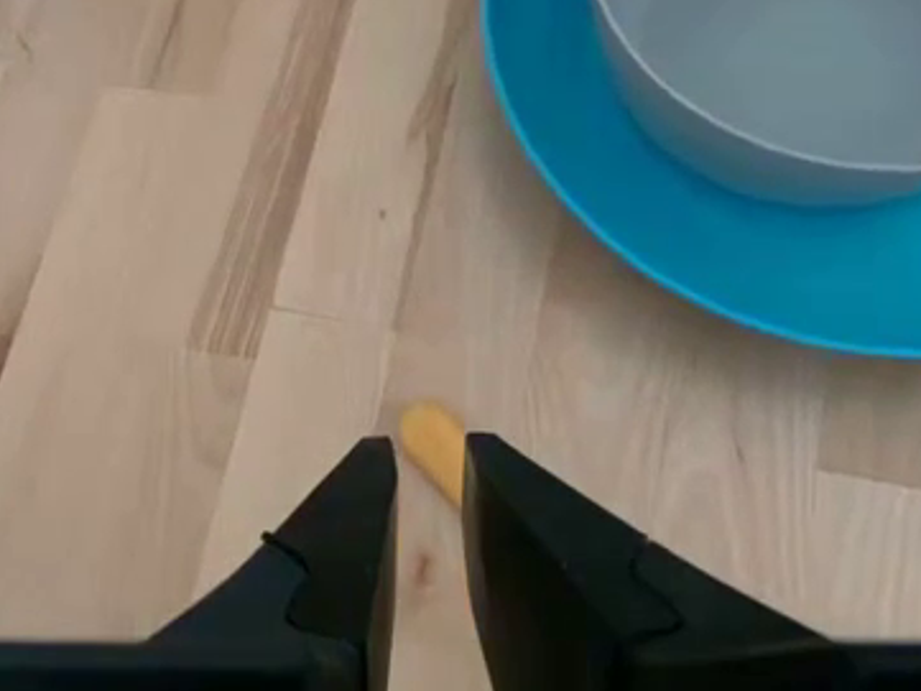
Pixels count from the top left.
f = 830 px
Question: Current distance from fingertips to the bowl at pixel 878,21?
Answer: 280 mm

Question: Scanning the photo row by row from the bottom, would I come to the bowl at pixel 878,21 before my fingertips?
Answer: no

